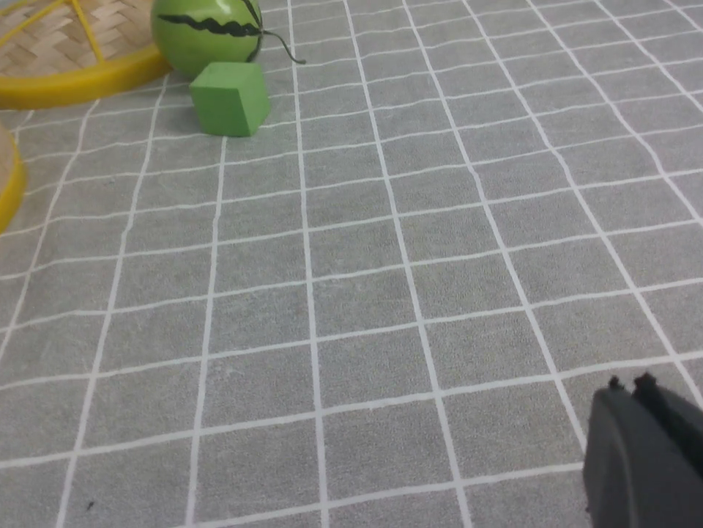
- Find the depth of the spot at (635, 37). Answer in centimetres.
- 47.9 centimetres
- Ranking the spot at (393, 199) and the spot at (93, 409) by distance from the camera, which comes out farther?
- the spot at (393, 199)
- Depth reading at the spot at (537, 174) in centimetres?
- 37.2 centimetres
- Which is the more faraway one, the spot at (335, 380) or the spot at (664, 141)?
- the spot at (664, 141)
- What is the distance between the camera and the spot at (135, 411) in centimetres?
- 28.2 centimetres
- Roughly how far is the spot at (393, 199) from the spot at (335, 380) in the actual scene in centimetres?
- 12.8 centimetres
